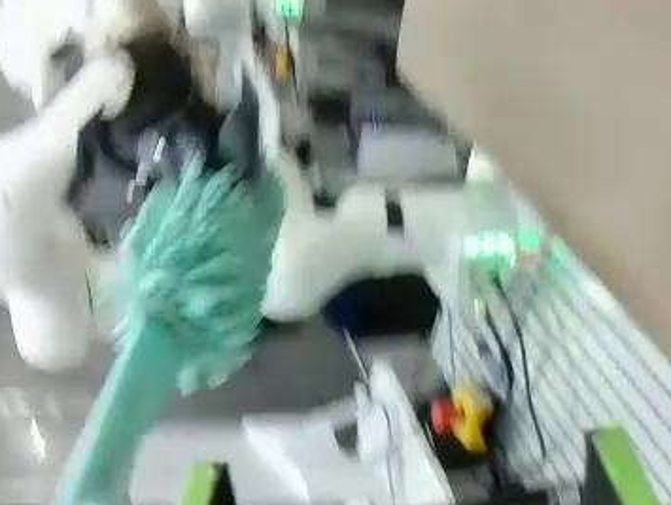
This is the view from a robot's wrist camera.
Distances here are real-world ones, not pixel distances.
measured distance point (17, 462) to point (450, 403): 129.0 in.
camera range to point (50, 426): 146.1 in.
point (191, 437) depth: 53.3 in.
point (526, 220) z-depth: 36.8 in.
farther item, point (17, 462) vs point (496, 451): Point (17, 462).
